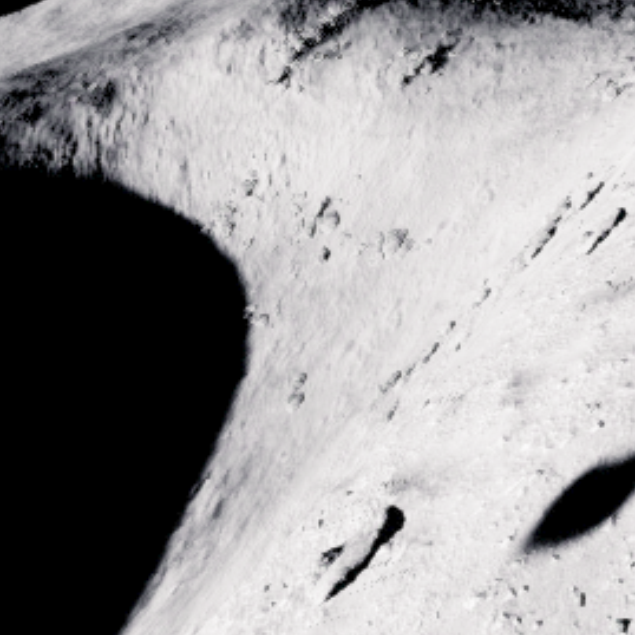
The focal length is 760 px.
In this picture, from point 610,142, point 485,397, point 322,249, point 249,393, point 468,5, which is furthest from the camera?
point 468,5

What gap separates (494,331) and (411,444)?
201 cm

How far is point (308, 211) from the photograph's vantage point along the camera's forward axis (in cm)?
5513

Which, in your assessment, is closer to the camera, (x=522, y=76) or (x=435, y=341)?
(x=435, y=341)

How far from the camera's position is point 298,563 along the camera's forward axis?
5966 millimetres

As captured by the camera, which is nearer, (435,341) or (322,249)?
(435,341)

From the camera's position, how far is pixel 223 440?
4020cm

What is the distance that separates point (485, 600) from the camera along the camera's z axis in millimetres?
3318

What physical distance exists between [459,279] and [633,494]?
98.3ft

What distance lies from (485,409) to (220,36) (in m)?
71.4

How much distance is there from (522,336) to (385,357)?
27090mm

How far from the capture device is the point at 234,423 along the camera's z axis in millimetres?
41046

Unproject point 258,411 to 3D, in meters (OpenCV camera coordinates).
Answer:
(-2.63, 4.52, 40.36)

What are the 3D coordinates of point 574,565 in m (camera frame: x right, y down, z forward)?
(1.02, 0.97, 2.98)

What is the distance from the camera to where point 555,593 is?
2.93 metres

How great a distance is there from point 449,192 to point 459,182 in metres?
0.78

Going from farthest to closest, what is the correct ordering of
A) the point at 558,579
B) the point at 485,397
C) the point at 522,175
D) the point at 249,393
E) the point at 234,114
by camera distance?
the point at 234,114
the point at 249,393
the point at 522,175
the point at 485,397
the point at 558,579

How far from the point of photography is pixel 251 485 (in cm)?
3383

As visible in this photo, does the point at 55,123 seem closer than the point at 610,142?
No

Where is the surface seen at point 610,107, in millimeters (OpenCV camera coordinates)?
(13429, -9680, 32191)

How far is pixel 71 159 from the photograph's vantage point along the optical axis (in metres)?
71.0

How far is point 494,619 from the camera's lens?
313 cm

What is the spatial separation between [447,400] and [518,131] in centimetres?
3763
